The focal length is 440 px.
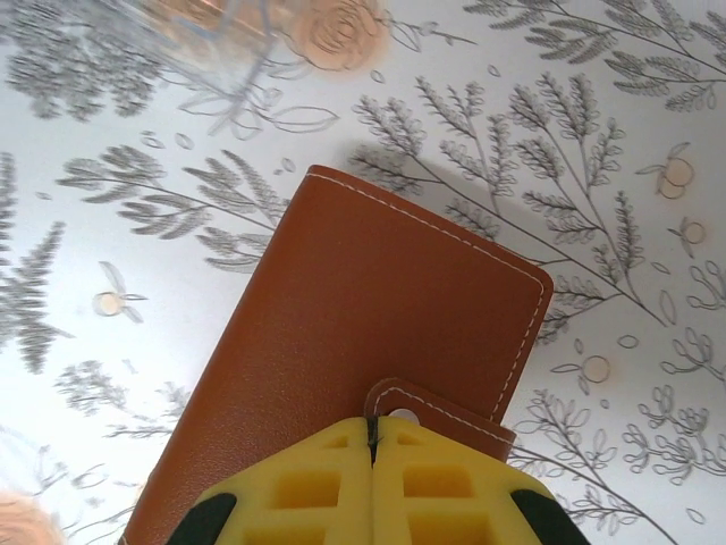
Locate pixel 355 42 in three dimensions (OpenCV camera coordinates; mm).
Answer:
(-3, -74, 142)

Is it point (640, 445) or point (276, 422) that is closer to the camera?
point (276, 422)

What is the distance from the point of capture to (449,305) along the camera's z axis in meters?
0.110

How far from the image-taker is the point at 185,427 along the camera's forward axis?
10.7 cm

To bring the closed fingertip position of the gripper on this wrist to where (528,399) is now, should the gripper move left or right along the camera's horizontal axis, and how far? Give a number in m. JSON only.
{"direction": "right", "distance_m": 0.051}

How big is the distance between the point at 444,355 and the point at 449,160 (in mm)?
67

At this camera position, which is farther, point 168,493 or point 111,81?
point 111,81

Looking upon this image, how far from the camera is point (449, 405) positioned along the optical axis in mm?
104

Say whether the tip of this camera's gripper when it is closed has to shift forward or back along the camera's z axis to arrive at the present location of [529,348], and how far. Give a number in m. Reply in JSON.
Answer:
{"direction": "forward", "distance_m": 0.018}

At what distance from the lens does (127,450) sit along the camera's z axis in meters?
0.143

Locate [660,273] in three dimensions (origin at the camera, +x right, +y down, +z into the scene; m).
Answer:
(0.096, 0.000, 0.143)

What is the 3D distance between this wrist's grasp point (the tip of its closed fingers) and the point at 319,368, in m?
0.023

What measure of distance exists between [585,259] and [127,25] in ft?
0.547

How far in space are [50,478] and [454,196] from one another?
0.160m

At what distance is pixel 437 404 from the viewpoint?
0.104 meters

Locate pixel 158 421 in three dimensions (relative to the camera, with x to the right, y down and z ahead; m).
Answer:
(-0.068, 0.049, 0.143)

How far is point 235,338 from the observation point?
0.110m

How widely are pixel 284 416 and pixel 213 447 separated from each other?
1.9 cm

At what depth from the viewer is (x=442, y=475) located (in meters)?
0.071

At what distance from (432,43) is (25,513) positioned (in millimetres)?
202

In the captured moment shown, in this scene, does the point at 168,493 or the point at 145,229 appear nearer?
the point at 168,493

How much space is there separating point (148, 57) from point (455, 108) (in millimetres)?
101

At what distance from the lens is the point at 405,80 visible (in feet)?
0.467

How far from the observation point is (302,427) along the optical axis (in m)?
0.107

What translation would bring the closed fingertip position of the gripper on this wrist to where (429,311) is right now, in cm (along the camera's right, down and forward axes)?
(1.4, -2.6, 1.6)
